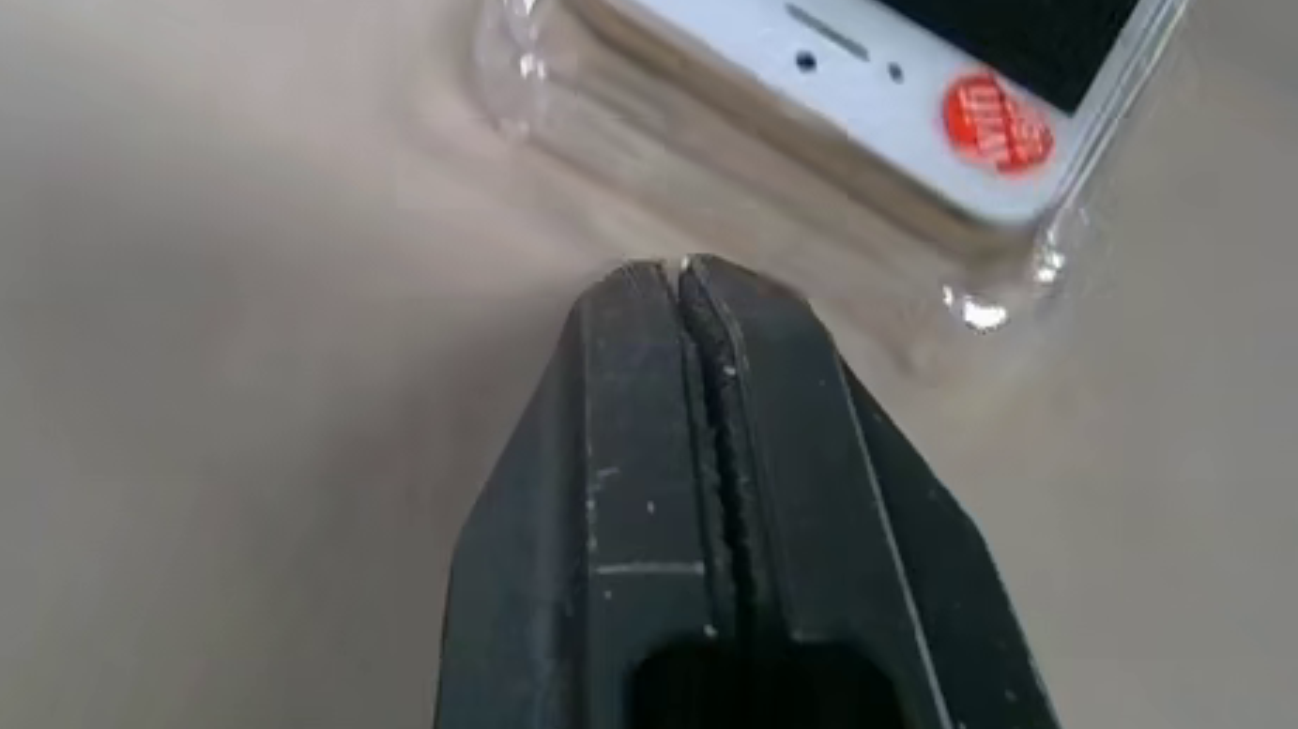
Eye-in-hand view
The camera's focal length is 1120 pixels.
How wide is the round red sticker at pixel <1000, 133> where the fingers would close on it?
1.1 centimetres

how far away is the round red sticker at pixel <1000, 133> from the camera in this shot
10.9 centimetres

